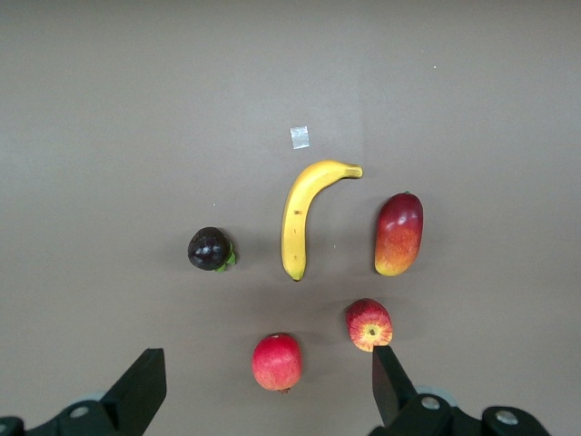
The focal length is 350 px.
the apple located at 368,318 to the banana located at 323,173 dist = 214 mm.
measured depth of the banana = 495 mm.
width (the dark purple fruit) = 60 mm.
